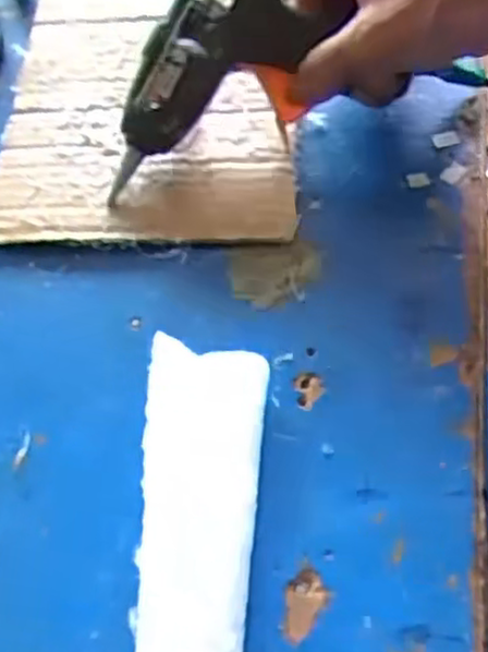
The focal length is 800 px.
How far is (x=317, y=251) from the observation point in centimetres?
36.3

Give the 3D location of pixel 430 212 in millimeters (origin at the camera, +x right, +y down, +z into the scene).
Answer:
(87, -53, 367)

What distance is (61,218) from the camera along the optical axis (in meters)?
0.384

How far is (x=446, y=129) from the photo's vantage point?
1.293 feet

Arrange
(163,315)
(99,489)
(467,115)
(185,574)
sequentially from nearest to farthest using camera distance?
(185,574)
(99,489)
(163,315)
(467,115)

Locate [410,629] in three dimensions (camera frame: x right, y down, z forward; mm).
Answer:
(59, 107, 278)

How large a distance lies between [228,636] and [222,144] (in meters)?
0.230

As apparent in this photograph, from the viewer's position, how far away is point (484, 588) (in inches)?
11.14

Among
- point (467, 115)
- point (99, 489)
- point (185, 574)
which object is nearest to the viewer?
point (185, 574)

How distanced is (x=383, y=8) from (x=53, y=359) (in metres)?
0.204

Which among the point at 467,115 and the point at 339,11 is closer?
the point at 339,11

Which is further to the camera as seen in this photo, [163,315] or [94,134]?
[94,134]

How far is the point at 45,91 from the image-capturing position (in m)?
0.430

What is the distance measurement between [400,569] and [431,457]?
4.6cm

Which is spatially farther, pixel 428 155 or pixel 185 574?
pixel 428 155

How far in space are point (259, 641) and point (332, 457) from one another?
7.4cm

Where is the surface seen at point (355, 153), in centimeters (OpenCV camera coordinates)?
(5.5, -8.5, 39.1)

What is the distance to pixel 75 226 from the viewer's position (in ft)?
1.250

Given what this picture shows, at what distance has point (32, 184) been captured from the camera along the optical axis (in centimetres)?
39.7

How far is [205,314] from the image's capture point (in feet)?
1.156

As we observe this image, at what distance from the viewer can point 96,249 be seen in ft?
1.233

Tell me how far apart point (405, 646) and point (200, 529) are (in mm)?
82

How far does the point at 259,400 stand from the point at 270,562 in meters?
0.061
